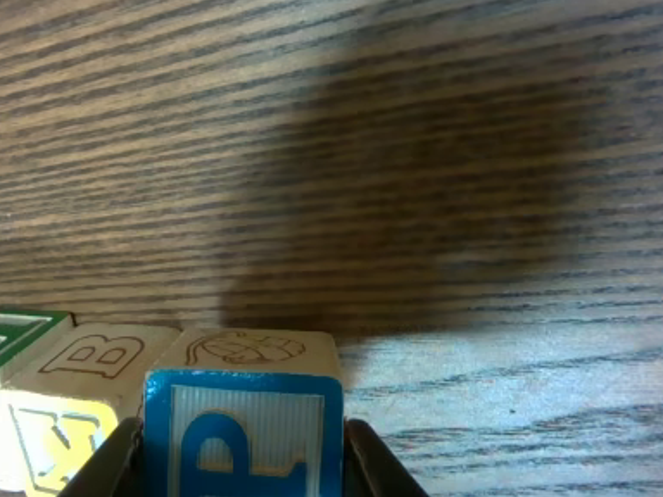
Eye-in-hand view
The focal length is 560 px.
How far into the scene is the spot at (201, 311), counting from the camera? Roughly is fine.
It's about 0.12 m away.
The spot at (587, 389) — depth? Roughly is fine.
The camera is 0.11 m from the spot at (587, 389).
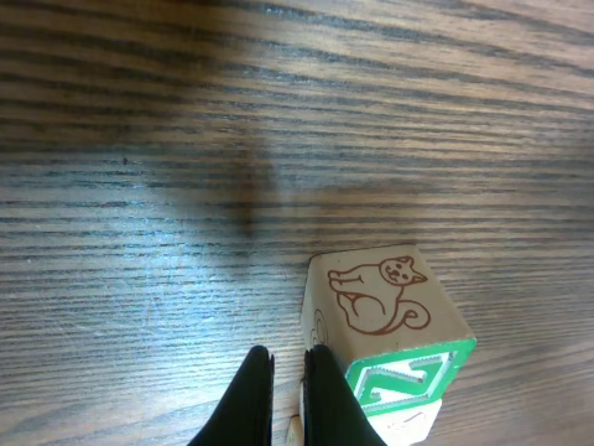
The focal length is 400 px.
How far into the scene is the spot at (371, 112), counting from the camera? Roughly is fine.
It's about 0.08 m away.
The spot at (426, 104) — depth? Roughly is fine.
The camera is 0.08 m from the spot at (426, 104).
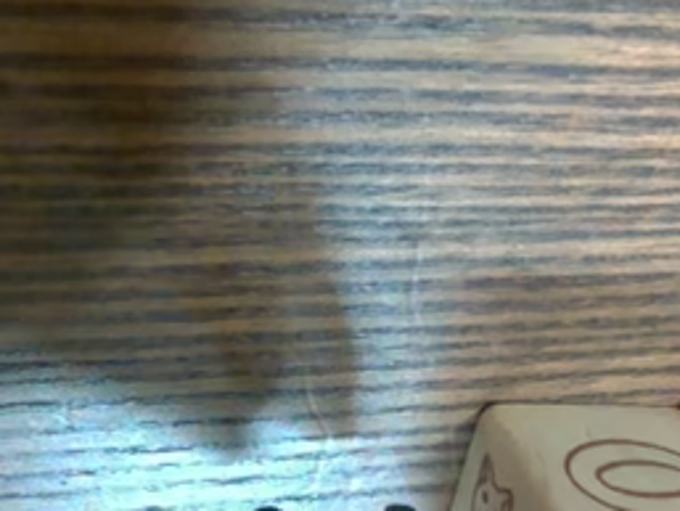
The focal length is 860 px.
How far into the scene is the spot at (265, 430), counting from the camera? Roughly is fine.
It's about 0.10 m away.
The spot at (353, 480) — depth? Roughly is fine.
The camera is 0.11 m from the spot at (353, 480).
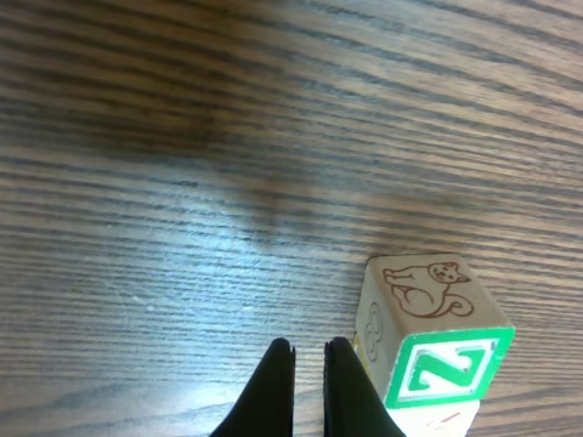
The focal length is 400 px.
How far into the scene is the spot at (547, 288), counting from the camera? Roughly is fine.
It's about 0.13 m away.
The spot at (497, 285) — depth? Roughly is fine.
The camera is 0.13 m from the spot at (497, 285).
